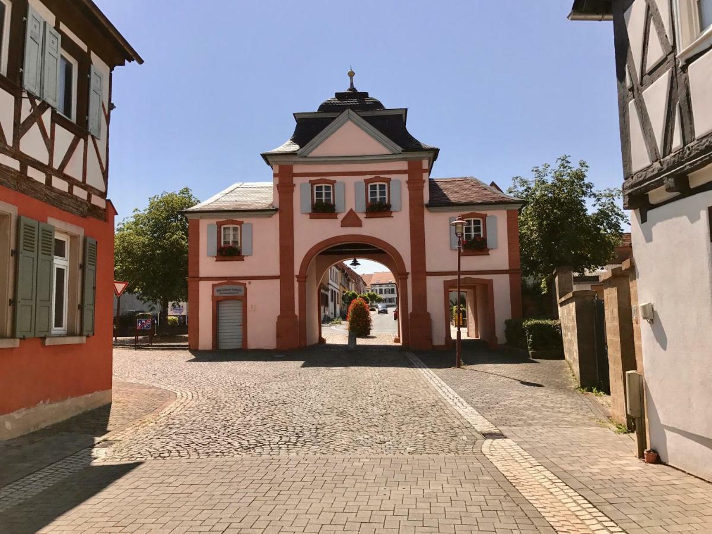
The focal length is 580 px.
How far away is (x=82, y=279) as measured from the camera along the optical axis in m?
9.88

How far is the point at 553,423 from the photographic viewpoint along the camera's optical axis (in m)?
8.98

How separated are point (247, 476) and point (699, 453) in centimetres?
465

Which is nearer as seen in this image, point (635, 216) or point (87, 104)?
point (635, 216)

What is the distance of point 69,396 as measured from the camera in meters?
9.46

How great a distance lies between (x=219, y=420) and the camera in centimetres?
940

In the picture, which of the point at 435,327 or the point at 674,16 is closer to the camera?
the point at 674,16

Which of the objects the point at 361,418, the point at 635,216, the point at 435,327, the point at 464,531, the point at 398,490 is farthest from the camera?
the point at 435,327

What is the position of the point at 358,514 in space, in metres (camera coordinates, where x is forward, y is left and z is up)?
(4.96, -0.02, -2.12)

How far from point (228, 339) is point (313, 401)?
47.2ft

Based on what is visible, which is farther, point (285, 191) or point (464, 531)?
point (285, 191)

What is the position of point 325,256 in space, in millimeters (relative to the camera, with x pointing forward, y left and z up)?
(28672, 1516, 545)

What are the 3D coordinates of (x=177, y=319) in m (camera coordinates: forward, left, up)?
(43.91, 13.55, -3.99)

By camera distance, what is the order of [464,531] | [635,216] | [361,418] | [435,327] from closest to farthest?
[464,531]
[635,216]
[361,418]
[435,327]

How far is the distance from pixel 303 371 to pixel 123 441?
8.56 m

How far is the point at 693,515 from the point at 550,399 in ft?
21.6

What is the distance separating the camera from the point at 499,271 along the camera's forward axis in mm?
23859

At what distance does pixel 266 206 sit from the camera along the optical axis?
24.8 metres

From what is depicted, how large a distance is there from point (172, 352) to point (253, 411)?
14.8m

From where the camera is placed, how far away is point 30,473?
6457mm

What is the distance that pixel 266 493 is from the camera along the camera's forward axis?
5.60 metres

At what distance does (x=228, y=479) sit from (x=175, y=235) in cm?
3073

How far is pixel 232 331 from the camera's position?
24.7 metres
